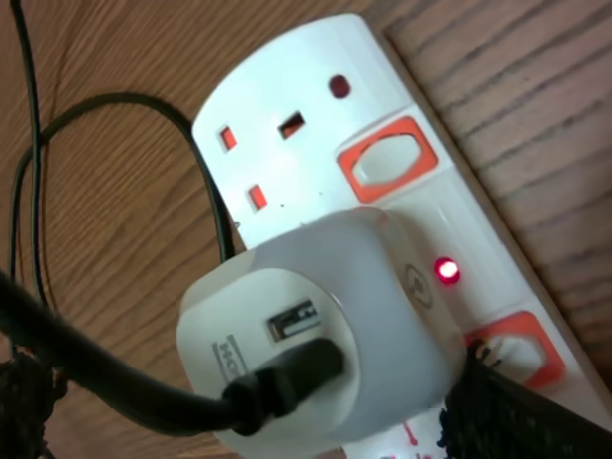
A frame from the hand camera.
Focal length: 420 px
fingertips to the charger at (290, 374) (inches) = 1.2
closest to fingertips between the adapter at (360, 293) and the socket at (360, 77) = adapter
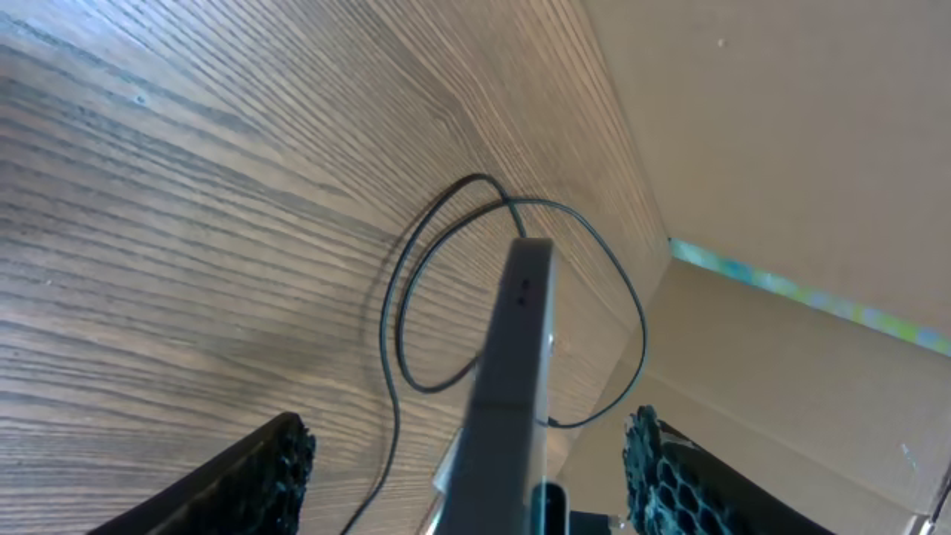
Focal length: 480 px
fingertips to the phone at (511, 370) (inches) = 1.7
